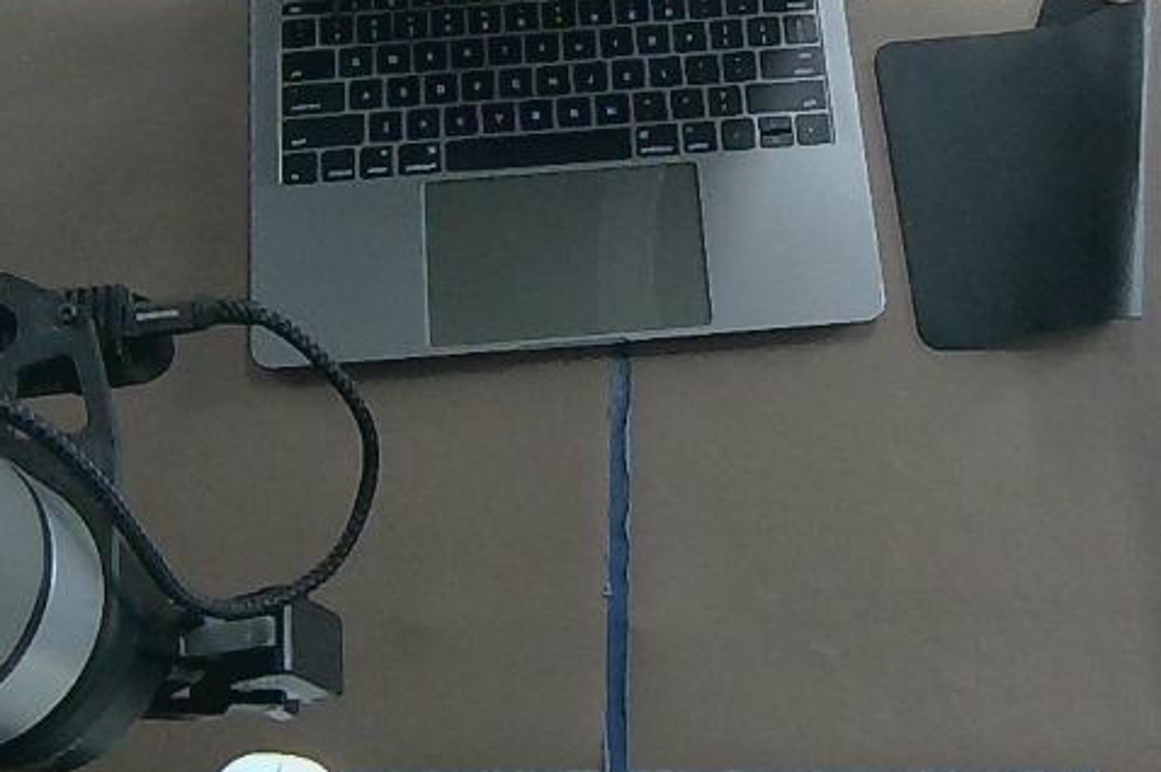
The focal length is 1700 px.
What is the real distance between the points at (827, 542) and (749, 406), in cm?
7.4
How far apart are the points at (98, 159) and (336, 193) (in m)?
0.12
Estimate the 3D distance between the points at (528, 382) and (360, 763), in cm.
18.8
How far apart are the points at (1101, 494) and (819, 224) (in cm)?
18.5
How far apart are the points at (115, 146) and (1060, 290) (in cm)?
47.8
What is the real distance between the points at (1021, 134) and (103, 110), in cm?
46.9
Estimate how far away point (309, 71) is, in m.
0.87
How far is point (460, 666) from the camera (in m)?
0.77
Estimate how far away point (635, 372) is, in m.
0.82
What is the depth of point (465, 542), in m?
0.79
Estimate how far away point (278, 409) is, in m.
0.82
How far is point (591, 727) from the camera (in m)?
0.77
